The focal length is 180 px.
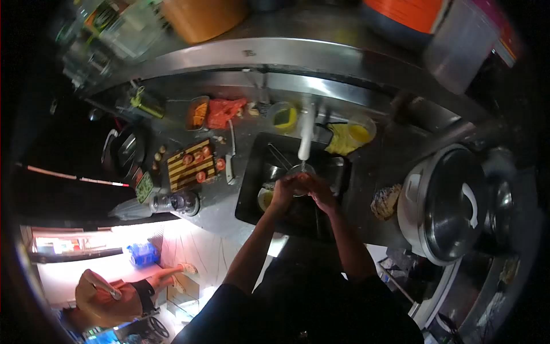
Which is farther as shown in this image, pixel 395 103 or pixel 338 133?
pixel 338 133

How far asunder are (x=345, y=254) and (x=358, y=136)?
0.477 meters

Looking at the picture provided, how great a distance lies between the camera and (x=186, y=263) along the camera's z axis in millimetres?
1624

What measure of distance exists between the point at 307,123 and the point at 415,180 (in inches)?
15.84

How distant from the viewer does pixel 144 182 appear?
2.616 ft

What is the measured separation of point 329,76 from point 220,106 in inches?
21.02

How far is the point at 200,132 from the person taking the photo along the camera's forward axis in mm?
853

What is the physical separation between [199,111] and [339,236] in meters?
0.873

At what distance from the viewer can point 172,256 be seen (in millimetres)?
1724

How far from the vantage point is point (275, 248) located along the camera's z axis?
27.48 inches

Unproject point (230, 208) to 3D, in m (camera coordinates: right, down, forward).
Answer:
(-0.233, 0.184, 0.762)

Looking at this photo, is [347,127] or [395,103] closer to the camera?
[395,103]

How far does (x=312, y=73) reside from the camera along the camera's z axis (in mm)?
556

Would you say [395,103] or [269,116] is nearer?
[395,103]

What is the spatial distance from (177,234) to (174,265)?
0.441 meters

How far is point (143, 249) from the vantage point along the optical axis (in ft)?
5.137

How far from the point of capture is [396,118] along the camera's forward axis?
570mm

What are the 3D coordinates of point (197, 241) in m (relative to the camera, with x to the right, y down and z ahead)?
(-0.949, 0.828, 1.692)

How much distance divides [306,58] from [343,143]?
38.0 centimetres

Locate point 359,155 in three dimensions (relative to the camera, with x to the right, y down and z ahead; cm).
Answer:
(33.3, -5.4, 70.9)

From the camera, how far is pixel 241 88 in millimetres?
772
